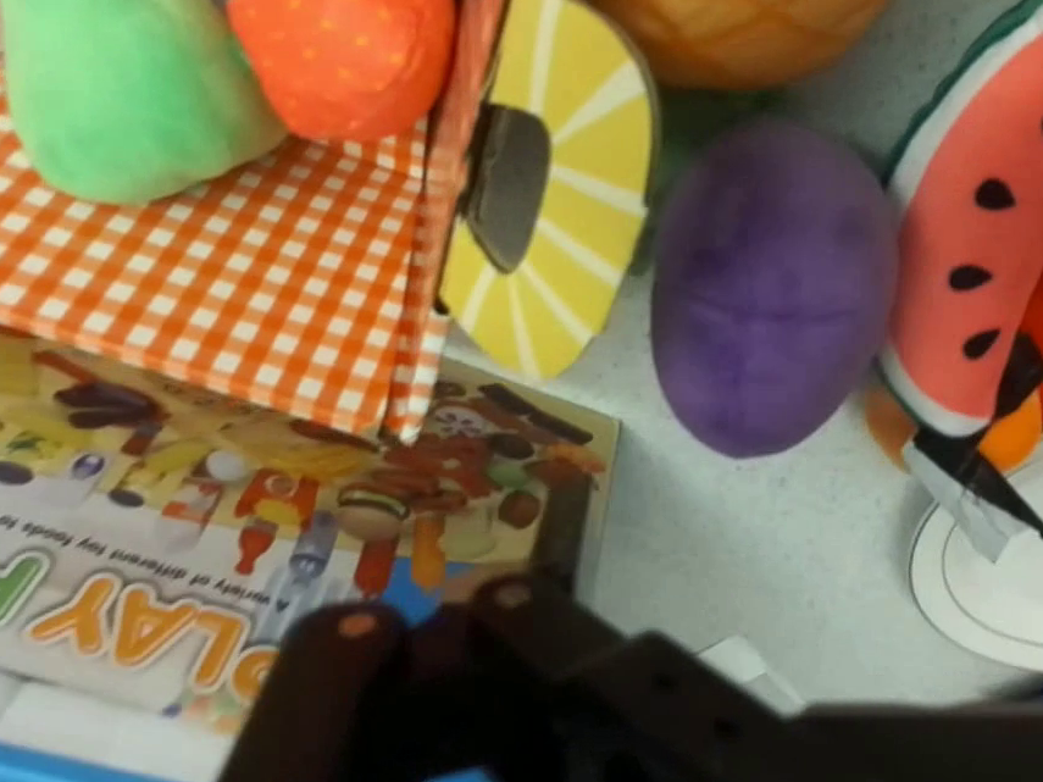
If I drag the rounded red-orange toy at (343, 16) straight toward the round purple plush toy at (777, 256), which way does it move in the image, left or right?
right
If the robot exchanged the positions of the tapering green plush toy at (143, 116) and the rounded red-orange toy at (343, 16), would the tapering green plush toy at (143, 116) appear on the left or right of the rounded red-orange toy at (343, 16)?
right
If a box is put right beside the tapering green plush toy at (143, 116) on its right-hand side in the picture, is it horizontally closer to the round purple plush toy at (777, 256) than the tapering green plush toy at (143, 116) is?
yes
